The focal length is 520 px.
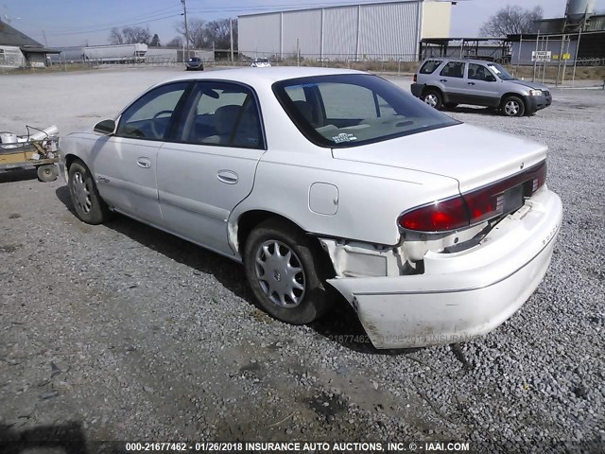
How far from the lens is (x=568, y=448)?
2.36 meters

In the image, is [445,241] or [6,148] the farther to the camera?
[6,148]

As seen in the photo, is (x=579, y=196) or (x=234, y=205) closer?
(x=234, y=205)

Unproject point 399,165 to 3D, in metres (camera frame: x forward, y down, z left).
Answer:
(2.75, -0.32, -0.51)

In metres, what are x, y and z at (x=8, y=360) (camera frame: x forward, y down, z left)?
(3.08, 0.79, 1.74)

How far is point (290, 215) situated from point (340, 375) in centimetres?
96

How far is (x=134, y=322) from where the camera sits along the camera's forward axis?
353 centimetres

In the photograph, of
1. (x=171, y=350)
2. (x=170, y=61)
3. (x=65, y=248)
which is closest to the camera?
(x=171, y=350)

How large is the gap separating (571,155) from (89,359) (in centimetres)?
873

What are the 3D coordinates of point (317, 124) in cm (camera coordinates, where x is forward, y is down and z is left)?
(334, -66, -9)

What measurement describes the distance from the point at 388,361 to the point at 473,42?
6306 centimetres

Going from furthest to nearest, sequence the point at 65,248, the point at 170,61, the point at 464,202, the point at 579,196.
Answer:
the point at 170,61 → the point at 579,196 → the point at 65,248 → the point at 464,202

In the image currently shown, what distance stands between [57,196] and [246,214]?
4468 mm

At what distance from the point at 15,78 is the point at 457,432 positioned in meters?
43.4

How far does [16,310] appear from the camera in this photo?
3.70 m

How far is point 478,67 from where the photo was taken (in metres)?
16.6

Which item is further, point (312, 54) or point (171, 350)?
point (312, 54)

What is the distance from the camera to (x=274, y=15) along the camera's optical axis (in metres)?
77.9

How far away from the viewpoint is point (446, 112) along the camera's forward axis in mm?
17344

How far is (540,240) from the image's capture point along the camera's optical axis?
10.0 ft

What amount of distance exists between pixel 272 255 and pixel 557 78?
3097 centimetres

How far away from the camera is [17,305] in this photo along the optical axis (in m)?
3.78

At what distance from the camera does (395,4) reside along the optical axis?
209 feet
